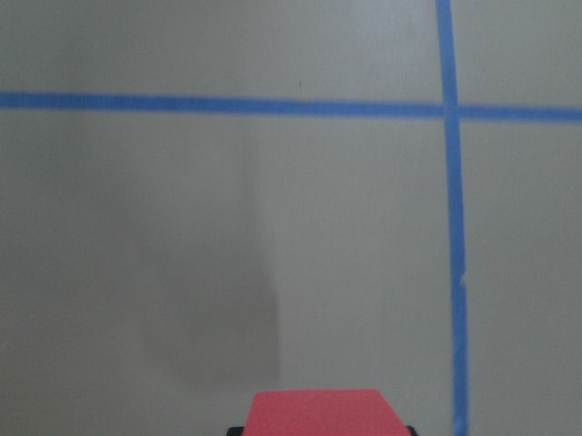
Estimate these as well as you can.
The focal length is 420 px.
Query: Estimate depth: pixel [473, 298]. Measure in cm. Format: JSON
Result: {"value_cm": 25.8}
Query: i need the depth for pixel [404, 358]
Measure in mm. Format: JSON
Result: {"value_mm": 251}
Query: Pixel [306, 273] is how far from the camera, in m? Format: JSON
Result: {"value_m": 0.251}
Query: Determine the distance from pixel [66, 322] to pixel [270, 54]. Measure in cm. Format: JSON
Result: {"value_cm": 19.8}
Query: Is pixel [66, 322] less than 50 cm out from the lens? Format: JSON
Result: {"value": true}
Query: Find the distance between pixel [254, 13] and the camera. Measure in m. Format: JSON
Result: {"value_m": 0.264}
